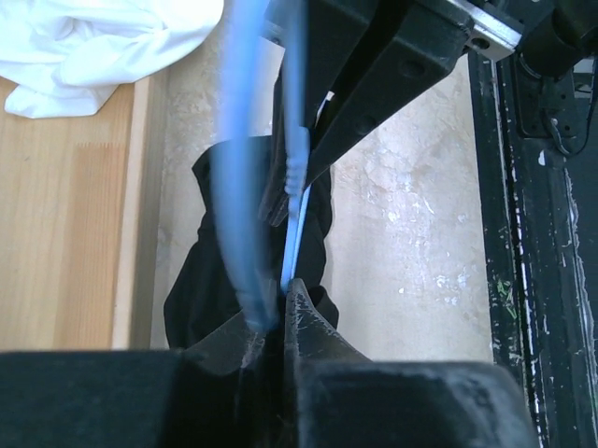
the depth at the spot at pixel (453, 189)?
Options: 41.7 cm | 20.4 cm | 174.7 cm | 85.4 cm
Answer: 41.7 cm
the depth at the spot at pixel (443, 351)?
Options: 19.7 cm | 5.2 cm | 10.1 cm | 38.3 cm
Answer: 38.3 cm
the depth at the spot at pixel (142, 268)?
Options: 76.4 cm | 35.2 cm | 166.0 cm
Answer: 35.2 cm
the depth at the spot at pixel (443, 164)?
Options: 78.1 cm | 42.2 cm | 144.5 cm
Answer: 42.2 cm
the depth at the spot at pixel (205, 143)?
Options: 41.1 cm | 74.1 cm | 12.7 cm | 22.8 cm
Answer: 41.1 cm
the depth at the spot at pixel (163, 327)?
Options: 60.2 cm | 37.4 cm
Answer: 37.4 cm
